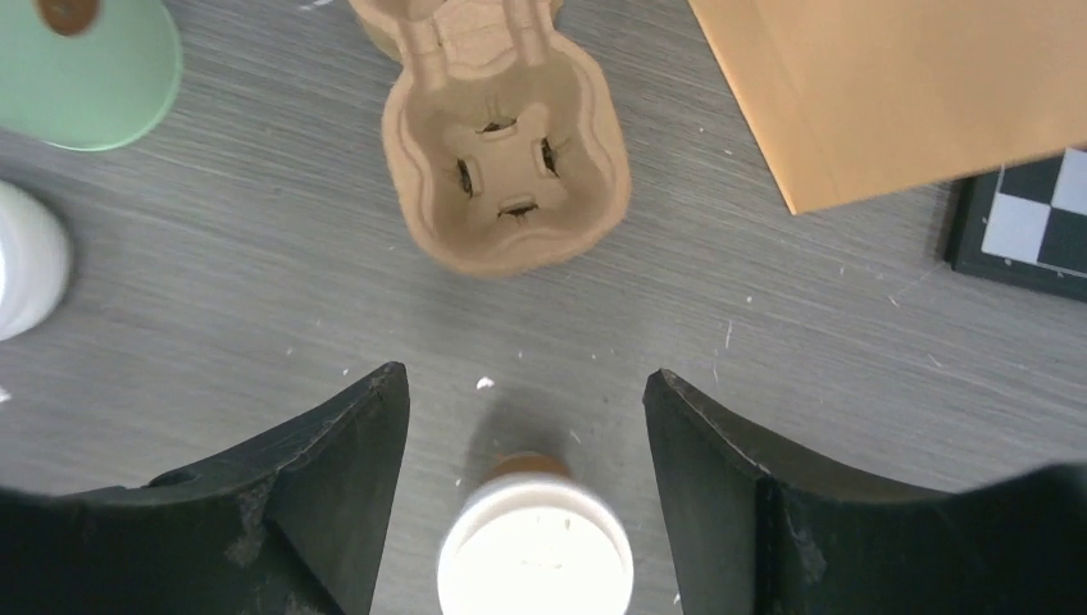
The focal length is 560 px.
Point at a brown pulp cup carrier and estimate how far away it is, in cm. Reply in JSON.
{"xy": [500, 122], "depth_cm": 28.7}
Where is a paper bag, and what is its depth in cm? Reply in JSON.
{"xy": [904, 92], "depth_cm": 22.3}
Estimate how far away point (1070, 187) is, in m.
0.332
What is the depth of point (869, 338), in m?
0.351
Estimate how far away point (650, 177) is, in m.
0.335
